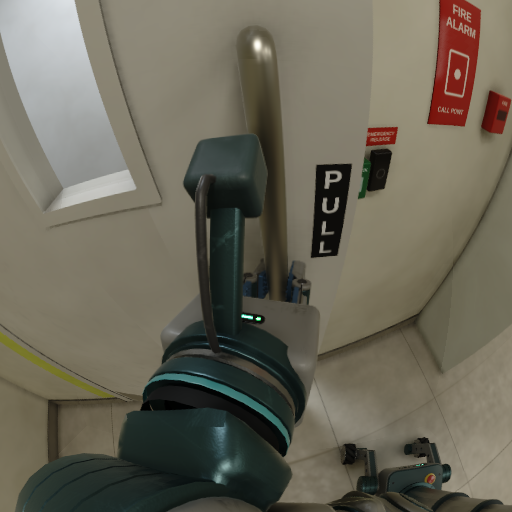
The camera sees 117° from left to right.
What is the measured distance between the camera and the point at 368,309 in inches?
37.17

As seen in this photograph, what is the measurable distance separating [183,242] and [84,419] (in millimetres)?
1648

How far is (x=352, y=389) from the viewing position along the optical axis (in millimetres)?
1120

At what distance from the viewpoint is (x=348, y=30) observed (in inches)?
4.12

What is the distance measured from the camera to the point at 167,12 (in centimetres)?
9.4

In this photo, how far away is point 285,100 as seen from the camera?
145 mm

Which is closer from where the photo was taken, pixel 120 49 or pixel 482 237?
pixel 120 49

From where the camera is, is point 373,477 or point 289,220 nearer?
point 289,220

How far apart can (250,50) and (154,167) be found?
0.419ft

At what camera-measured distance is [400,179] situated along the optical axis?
18.93 inches

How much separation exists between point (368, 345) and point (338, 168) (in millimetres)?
1360

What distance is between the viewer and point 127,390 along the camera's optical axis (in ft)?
3.025

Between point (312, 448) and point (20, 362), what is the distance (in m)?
1.398

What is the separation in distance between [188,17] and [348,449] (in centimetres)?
133.9

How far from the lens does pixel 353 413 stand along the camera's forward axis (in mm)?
1033

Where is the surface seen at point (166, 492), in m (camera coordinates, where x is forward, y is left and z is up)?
(0.033, 0.018, -0.049)

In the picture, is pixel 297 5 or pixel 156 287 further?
pixel 156 287

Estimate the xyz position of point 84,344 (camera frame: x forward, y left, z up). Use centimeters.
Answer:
(49.0, 42.2, -21.8)

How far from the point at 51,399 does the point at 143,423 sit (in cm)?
184.4

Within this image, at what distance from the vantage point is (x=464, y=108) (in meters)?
0.357

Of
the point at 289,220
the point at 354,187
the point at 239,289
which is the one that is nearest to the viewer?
the point at 239,289

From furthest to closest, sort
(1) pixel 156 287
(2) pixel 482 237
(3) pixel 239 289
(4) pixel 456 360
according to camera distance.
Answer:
(4) pixel 456 360 → (2) pixel 482 237 → (1) pixel 156 287 → (3) pixel 239 289

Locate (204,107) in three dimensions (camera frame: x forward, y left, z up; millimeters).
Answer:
(147, 35, 101)
